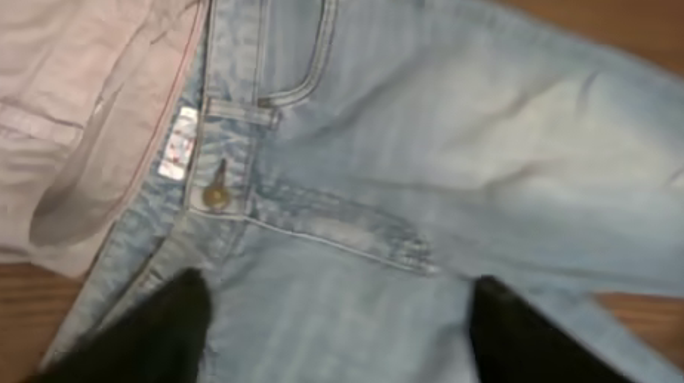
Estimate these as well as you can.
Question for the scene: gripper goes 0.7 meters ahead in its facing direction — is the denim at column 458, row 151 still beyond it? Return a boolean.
false
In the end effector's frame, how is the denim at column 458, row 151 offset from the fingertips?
right 9.9 centimeters, then down 12.8 centimeters, then forward 28.3 centimeters
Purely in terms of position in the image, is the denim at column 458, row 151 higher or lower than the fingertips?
higher
